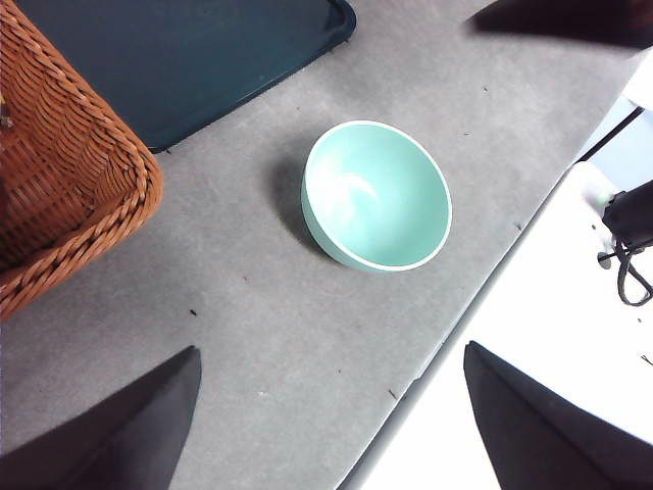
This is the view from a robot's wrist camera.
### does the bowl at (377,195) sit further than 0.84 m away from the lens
no

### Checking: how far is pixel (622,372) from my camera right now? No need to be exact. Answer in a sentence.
From the look of it, pixel (622,372) is 0.44 m from the camera.

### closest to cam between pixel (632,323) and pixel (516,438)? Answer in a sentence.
Of pixel (632,323) and pixel (516,438), the shallower in depth is pixel (516,438).

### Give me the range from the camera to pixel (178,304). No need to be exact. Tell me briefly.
Pixel (178,304) is at a depth of 0.31 m.

